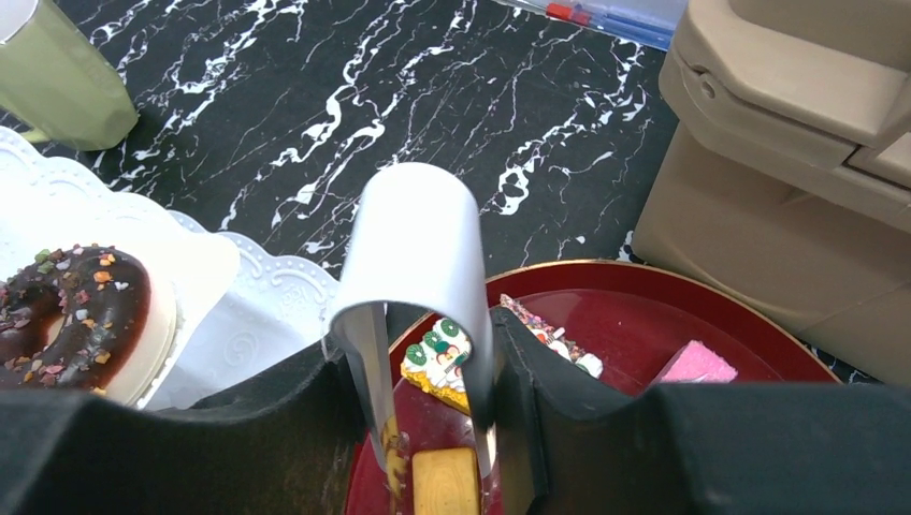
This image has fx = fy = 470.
<question>How far is the pale yellow-green mug displaced sideways from the gripper fingers, in cm? Round it.</question>
<answer>28 cm left.</answer>
<question>What's the left-right separation from the fingertips to the chocolate sprinkled doughnut, in cm? Round it.</question>
<answer>11 cm left.</answer>
